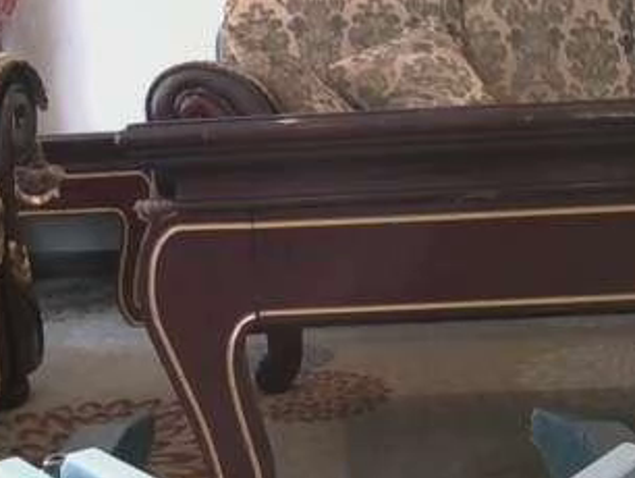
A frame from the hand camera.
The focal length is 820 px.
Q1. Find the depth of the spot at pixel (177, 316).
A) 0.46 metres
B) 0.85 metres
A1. B

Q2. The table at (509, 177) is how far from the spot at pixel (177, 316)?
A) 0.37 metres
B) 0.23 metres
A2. A

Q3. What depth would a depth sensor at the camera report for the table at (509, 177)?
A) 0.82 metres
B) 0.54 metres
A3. A

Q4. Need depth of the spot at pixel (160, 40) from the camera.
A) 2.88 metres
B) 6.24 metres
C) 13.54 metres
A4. A

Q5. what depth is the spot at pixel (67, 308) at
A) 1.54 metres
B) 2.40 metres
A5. B

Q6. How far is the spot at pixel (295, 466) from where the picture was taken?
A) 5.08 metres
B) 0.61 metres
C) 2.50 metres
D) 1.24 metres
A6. D

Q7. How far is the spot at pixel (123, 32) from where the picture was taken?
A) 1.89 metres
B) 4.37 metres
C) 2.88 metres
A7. C

